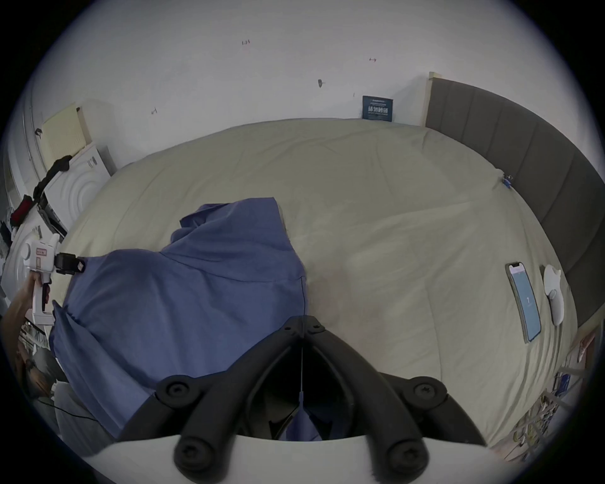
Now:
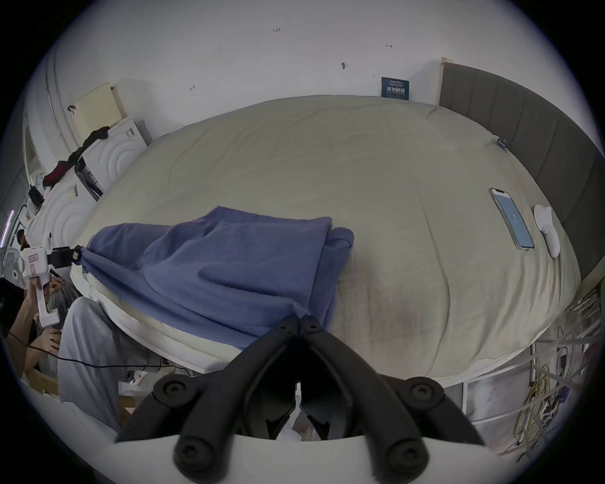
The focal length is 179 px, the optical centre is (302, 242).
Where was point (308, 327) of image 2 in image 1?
on the gripper
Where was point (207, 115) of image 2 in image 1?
[170, 142]
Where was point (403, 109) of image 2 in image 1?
[394, 139]
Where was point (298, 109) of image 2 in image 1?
[267, 142]
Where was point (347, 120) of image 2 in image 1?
[330, 164]
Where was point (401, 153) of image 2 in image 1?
[411, 233]
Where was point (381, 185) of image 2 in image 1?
[388, 316]
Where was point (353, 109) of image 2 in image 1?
[335, 143]
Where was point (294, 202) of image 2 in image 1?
hidden
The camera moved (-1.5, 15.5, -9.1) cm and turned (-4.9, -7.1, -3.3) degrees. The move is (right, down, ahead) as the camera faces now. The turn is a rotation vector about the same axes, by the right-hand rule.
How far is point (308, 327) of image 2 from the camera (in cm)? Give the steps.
In image 1: it moves with the camera, so can't triangulate
Estimated depth ≈ 9.0 cm
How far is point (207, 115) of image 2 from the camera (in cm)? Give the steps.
In image 1: (170, 142)
Lens distortion: too large to triangulate
Estimated depth ≈ 92.9 cm
